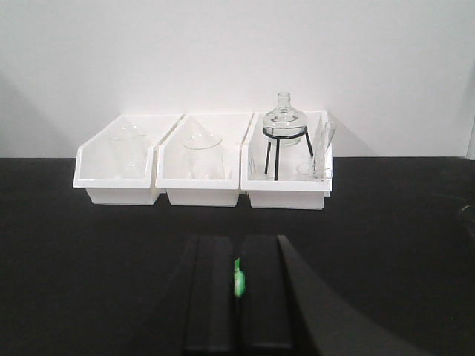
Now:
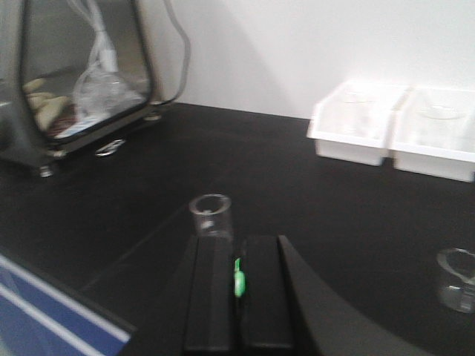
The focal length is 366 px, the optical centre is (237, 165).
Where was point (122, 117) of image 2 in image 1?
out of view
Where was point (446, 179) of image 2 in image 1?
[215, 208]
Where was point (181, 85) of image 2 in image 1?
out of view
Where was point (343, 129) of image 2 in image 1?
[121, 168]
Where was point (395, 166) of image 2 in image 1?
[170, 201]
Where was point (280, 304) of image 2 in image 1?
on the gripper
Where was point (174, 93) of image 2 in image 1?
out of view
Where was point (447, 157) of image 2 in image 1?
[207, 188]
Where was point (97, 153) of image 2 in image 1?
out of view
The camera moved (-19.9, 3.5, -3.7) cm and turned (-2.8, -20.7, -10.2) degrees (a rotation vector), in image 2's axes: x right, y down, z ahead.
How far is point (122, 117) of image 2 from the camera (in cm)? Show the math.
In image 1: out of view, so can't triangulate
Depth by eye ≈ 101.3 cm
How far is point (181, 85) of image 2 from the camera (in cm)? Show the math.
In image 1: out of view, so can't triangulate
Depth by eye ≈ 123.4 cm
